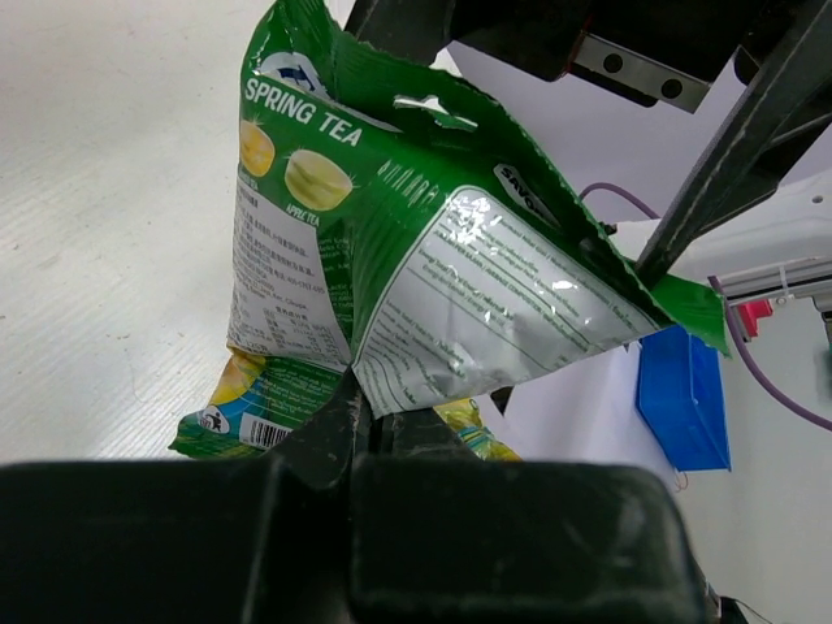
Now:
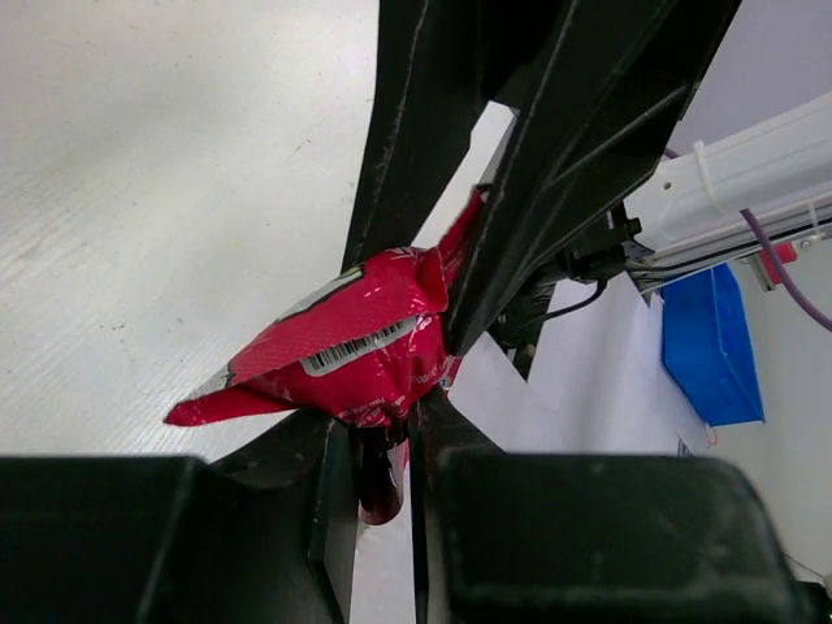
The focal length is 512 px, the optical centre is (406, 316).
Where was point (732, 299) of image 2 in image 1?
[707, 349]
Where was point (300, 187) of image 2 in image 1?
hidden
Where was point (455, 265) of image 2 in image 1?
moved
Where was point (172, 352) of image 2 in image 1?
[170, 365]
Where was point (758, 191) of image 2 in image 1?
[725, 258]
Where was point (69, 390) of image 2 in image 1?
[72, 394]
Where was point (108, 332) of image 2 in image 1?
[113, 341]
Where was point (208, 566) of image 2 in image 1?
on the gripper
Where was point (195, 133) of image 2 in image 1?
[210, 159]
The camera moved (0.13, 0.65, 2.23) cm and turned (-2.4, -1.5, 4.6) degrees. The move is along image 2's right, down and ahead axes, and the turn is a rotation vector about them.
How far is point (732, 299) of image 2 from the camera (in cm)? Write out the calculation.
Same point in image 1: (707, 349)
Lens distortion: small
Without the rotation = (707, 349) rotated by (2.4, 1.5, -4.6) degrees = (726, 303)
Disparity in x = 726 − 732 = -6 px, too small to triangulate
Depth by eye ≈ 100.0 cm
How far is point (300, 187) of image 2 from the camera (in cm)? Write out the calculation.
Same point in image 1: hidden, so can't triangulate
Depth by eye ≈ 38.5 cm
